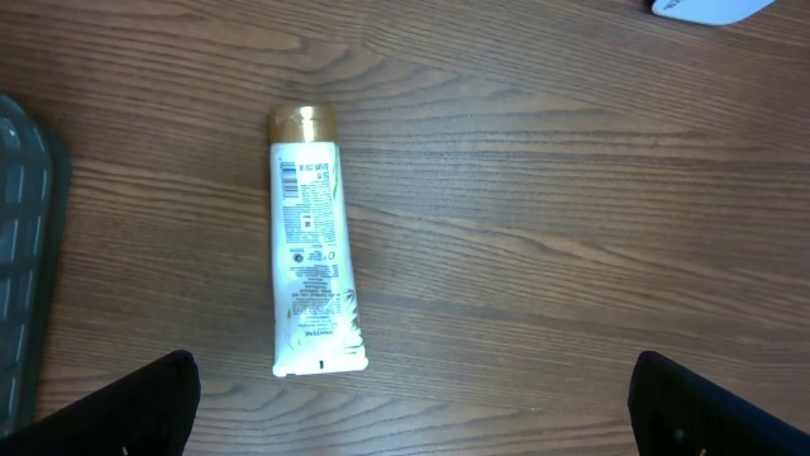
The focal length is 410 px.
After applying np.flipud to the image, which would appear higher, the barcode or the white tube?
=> the white tube
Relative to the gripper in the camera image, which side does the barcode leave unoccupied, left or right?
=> right
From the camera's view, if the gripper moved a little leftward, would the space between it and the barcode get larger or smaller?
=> smaller
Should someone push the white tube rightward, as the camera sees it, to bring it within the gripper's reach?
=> yes
